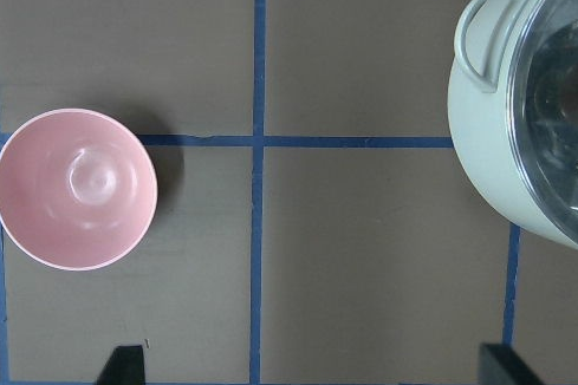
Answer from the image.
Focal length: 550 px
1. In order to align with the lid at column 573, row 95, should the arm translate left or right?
Right.
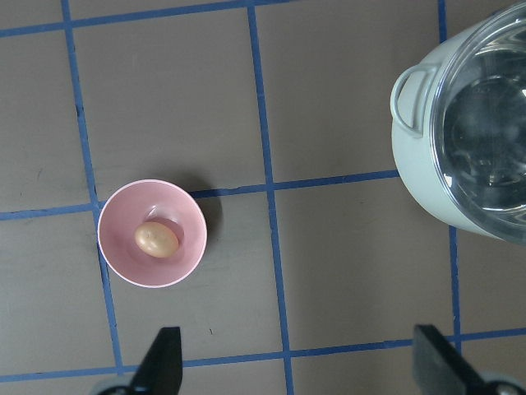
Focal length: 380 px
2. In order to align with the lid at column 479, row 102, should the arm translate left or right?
Right.
